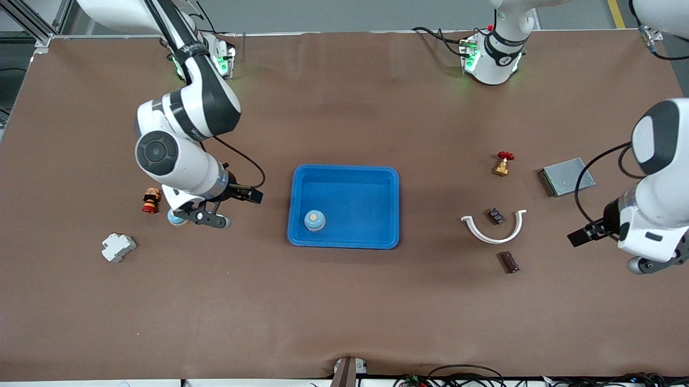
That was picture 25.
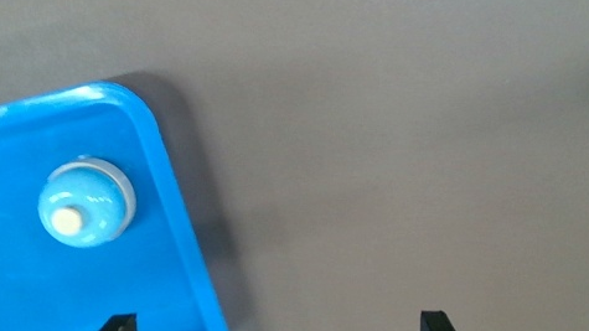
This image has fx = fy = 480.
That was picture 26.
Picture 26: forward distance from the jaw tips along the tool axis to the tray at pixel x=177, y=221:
6.6 in
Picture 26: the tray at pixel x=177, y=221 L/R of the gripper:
left
